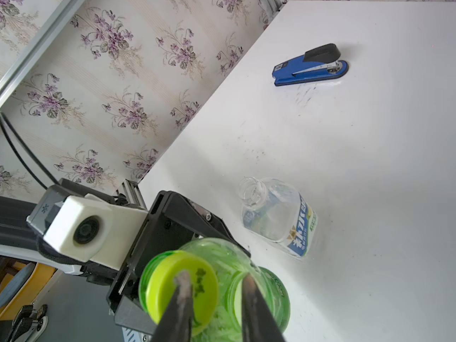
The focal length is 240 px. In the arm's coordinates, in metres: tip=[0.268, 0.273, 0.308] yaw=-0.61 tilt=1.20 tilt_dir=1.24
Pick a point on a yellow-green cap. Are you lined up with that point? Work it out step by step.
Yellow-green cap: pixel (179, 261)
Where the gripper would land if lowered straight down: (355, 330)
Gap right in the picture ≈ -0.010 m
Gap up in the picture ≈ 0.010 m
Picture right, in the arm's axes = (cos(yaw), sin(yaw)) = (cos(-0.61), sin(-0.61)) = (0.820, -0.573)
Picture up, in the arm's axes = (-sin(yaw), cos(yaw)) = (0.573, 0.820)
Move = gap right × picture right + gap up × picture up = -0.010 × (0.820, -0.573) + 0.010 × (0.573, 0.820) = (-0.002, 0.014) m
Goal = tip + move = (0.268, 0.273) + (-0.002, 0.014) = (0.266, 0.287) m
Distance to move = √((-0.002)² + 0.014²) = 0.014 m
Lined up (within 0.02 m)? 0.014 < 0.02, so yes
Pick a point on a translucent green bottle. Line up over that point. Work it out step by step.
Translucent green bottle: pixel (205, 264)
Where the gripper would land if lowered straight down: (355, 330)
Gap right in the picture ≈ -0.006 m
Gap up in the picture ≈ 0.010 m
Picture right, in the arm's axes = (cos(yaw), sin(yaw)) = (cos(-0.61), sin(-0.61)) = (0.820, -0.573)
Picture up, in the arm's axes = (-sin(yaw), cos(yaw)) = (0.573, 0.820)
Move = gap right × picture right + gap up × picture up = -0.006 × (0.820, -0.573) + 0.010 × (0.573, 0.820) = (0.001, 0.012) m
Goal = tip + move = (0.268, 0.273) + (0.001, 0.012) = (0.269, 0.285) m
Distance to move = √(0.001² + 0.012²) = 0.012 m
Lined up already (within 0.02 m)? 0.012 < 0.02, so yes
